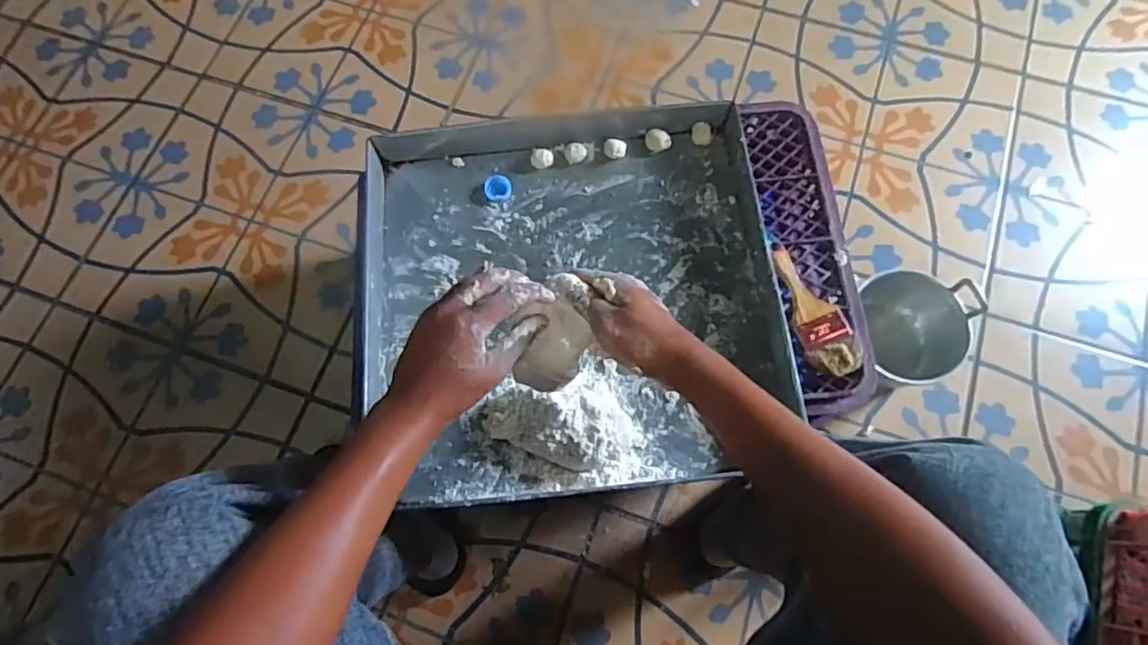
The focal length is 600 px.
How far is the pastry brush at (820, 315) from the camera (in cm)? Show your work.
Edges: (782, 245), (841, 377)
True size parallel to the image plane: about 16.8 cm
Apparent size = sqrt((841 - 782)^2 + (377 - 245)^2) = 145 px
Depth = focal length * true size / apparent size = 600 * 16.8 / 145 = 69.5 cm
